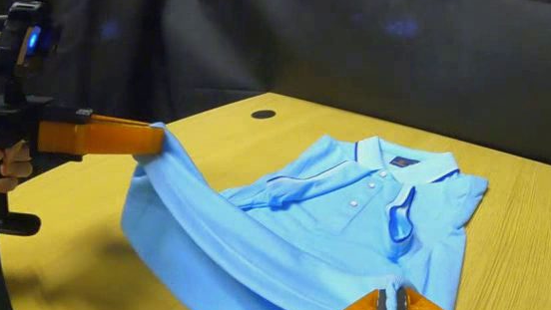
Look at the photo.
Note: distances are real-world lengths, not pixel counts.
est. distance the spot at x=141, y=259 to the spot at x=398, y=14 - 60.0 centimetres
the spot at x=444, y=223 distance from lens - 30.9 centimetres
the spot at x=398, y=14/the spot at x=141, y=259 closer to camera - The spot at x=141, y=259
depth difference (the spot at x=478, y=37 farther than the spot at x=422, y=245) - 14.4 centimetres
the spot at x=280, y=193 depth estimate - 39.9 centimetres
